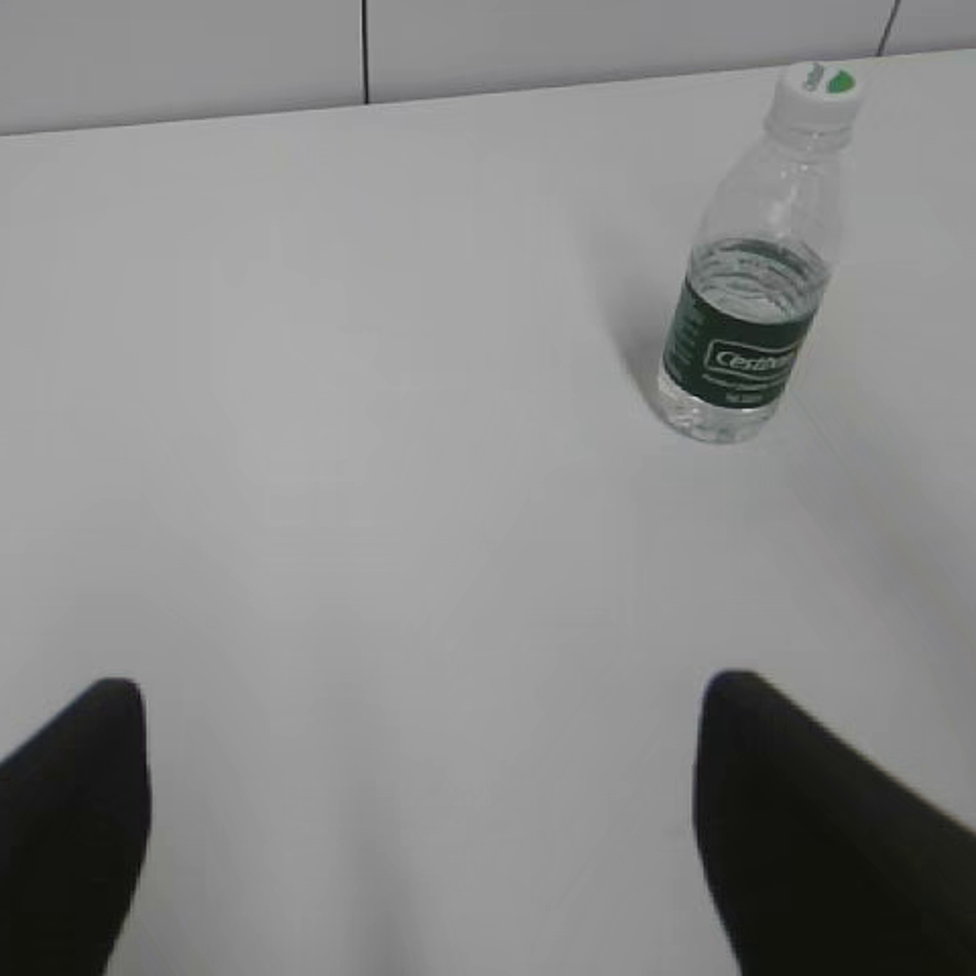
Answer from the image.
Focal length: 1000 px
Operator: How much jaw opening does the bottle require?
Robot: 0.056 m
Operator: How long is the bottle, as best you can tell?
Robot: 0.174 m
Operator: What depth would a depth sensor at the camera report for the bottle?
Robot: 0.421 m
